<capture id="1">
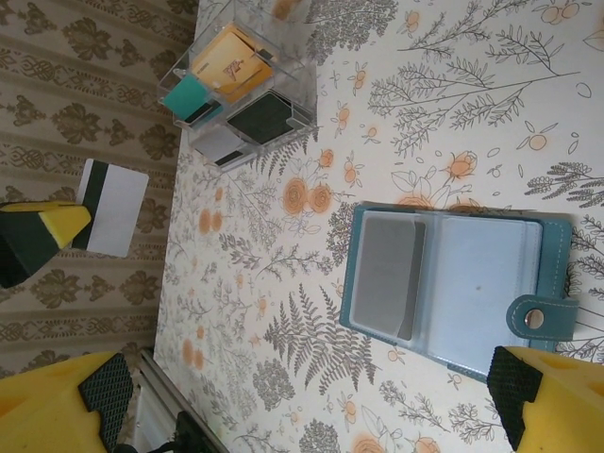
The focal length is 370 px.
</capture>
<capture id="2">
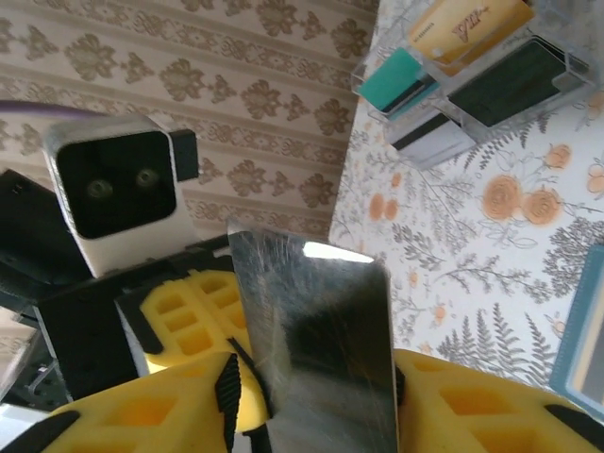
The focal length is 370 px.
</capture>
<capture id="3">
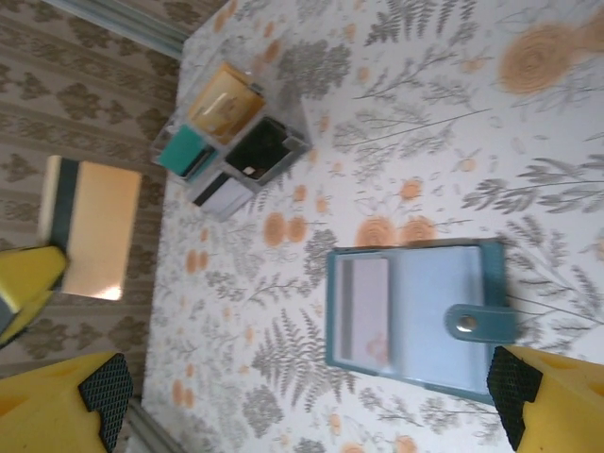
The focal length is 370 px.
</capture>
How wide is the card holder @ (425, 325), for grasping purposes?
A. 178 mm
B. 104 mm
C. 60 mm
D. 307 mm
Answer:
B. 104 mm
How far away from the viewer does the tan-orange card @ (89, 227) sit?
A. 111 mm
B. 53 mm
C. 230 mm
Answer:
C. 230 mm
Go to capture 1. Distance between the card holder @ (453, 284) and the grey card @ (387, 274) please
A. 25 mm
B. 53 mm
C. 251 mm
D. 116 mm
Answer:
B. 53 mm
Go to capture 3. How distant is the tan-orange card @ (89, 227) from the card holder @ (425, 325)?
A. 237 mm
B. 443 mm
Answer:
A. 237 mm
